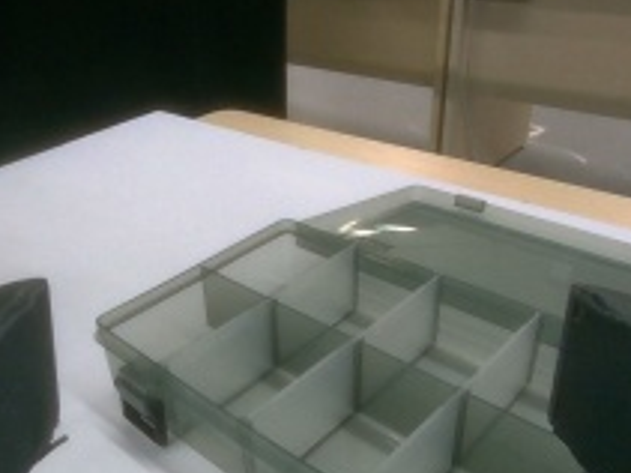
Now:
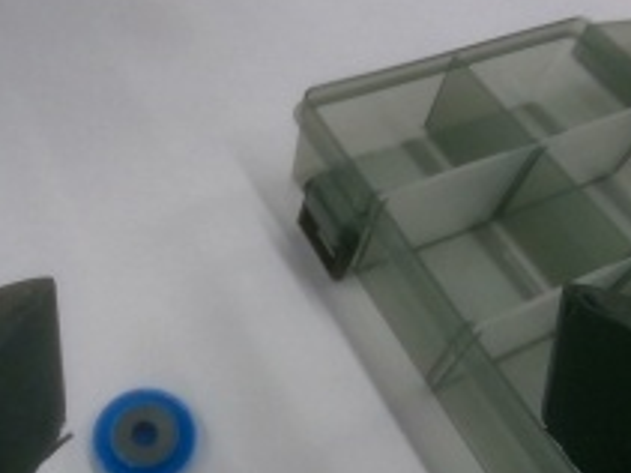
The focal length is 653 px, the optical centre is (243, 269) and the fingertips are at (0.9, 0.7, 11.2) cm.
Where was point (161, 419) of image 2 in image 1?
out of view
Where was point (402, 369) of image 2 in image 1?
out of view
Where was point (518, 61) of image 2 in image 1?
[256, 259]
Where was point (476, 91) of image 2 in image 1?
[234, 287]
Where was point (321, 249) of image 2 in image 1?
[145, 427]
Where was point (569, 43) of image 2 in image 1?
[289, 238]
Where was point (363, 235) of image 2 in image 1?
[165, 400]
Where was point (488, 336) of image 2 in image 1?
[278, 436]
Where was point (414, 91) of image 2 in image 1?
[184, 299]
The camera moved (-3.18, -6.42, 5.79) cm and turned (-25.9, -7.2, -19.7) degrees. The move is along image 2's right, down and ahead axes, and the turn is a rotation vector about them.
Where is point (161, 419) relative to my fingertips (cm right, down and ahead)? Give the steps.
In image 1: out of view, so can't triangulate
Estimated depth: about 18.5 cm
Right of the camera = (x - centre x) * depth / focal length = (161 - 243) * 18.5 / 653 = -2.3 cm
Down from the camera = (y - centre y) * depth / focal length = (419 - 269) * 18.5 / 653 = 4.2 cm
Offset = (right, down, depth) - fingertips = (-2.3, 4.2, 18.5) - (0.9, 0.7, 11.2) = (-3.2, 3.5, 7.3) cm
Between the fingers? no
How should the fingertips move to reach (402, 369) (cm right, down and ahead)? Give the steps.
In image 1: out of view, so can't triangulate
Estimated depth: about 20.9 cm
Right of the camera = (x - centre x) * depth / focal length = (402 - 243) * 20.9 / 653 = 5.1 cm
Down from the camera = (y - centre y) * depth / focal length = (369 - 269) * 20.9 / 653 = 3.2 cm
Offset = (right, down, depth) - fingertips = (5.1, 3.2, 20.9) - (0.9, 0.7, 11.2) = (4.2, 2.5, 9.7) cm
Between the fingers? no
